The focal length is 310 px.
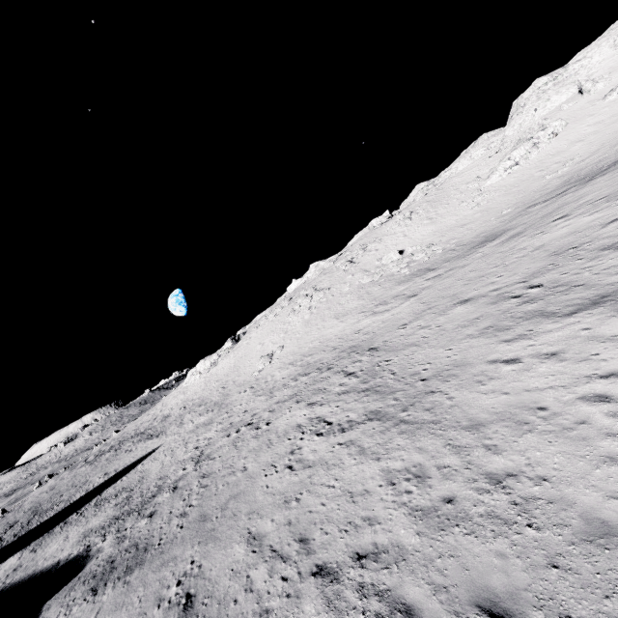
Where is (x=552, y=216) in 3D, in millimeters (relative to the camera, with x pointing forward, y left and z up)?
(23141, -18259, 6906)

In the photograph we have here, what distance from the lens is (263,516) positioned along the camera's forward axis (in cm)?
1175

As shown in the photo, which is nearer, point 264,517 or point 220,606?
point 220,606

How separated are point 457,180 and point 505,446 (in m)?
55.0

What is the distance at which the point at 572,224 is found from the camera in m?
19.5

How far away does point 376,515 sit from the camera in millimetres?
9109

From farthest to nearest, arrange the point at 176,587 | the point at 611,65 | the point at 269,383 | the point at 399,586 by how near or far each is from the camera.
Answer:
1. the point at 611,65
2. the point at 269,383
3. the point at 176,587
4. the point at 399,586

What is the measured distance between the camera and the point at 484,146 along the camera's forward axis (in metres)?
57.0

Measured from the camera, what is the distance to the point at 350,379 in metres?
19.1

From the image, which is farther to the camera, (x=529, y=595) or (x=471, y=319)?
(x=471, y=319)

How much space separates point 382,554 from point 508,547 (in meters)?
2.94

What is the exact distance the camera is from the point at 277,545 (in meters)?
10.0

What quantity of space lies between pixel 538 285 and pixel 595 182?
54.3 feet

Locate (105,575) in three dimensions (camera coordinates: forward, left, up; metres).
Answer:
(14.05, 9.25, -12.14)

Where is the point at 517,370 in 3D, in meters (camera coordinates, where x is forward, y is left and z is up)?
(11.37, -7.66, -2.26)

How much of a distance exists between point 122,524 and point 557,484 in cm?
2325

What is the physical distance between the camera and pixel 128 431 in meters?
54.8

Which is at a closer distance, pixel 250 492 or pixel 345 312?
pixel 250 492

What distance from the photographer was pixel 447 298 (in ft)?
70.2

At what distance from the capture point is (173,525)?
1495 centimetres

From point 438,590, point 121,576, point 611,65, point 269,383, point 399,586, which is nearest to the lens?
point 438,590

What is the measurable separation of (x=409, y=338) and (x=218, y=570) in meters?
14.6

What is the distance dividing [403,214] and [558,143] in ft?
70.1
